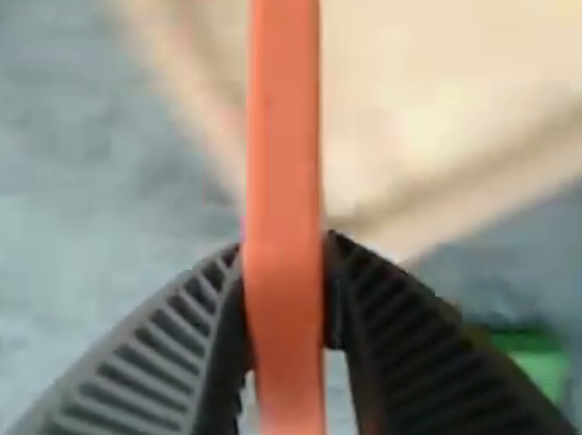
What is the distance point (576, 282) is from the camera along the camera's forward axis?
0.18m

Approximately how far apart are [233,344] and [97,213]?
9.1 centimetres

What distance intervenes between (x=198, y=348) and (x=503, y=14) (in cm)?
9.9

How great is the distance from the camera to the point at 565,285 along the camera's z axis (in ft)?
0.61

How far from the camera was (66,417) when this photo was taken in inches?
3.52

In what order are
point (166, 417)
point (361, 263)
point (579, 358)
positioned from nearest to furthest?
1. point (166, 417)
2. point (361, 263)
3. point (579, 358)

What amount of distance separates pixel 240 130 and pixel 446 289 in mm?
66

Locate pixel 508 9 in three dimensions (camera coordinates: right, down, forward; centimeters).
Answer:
(4.6, -4.4, 15.5)

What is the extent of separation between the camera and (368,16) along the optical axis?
0.517ft

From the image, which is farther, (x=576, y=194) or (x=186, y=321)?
(x=576, y=194)

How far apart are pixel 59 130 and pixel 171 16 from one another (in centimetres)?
4.3

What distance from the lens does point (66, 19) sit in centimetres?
16.6

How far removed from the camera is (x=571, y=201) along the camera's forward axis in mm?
175

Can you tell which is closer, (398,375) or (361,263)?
(398,375)

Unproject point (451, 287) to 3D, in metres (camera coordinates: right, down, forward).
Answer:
(0.040, 0.017, 0.188)

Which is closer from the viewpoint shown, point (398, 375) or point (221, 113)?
point (398, 375)

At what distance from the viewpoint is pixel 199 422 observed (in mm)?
89

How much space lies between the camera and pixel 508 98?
0.536ft

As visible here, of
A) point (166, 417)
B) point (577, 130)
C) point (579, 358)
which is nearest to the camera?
point (166, 417)

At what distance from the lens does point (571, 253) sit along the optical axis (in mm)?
181

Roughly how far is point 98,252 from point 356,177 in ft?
0.22

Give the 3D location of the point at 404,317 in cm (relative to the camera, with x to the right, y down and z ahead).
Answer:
(1.5, 1.4, 10.3)

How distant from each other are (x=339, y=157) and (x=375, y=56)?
25 mm
